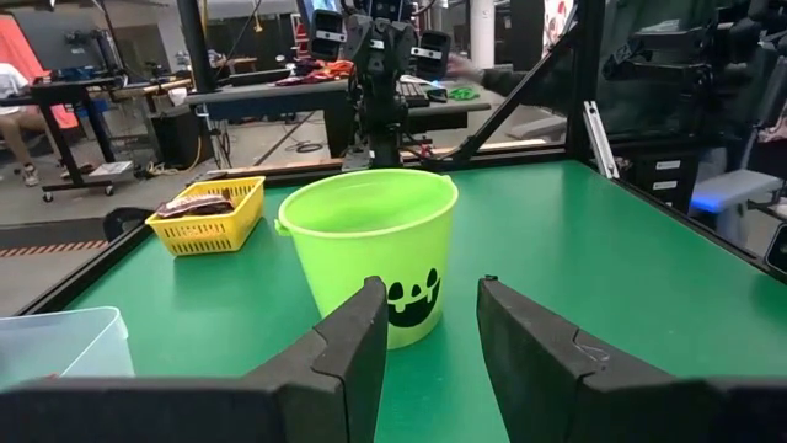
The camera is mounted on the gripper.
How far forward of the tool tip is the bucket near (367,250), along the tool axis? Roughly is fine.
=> 16 cm
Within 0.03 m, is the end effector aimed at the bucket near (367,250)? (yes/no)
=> no
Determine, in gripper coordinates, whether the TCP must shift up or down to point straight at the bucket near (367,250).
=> down
